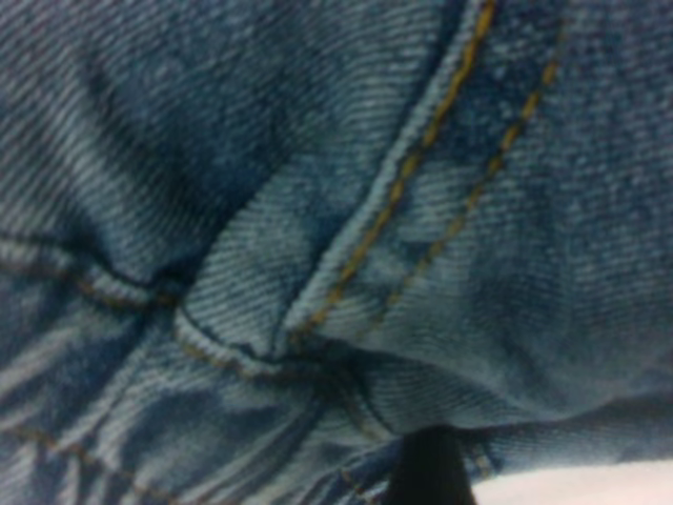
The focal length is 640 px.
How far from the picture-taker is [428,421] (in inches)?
4.18
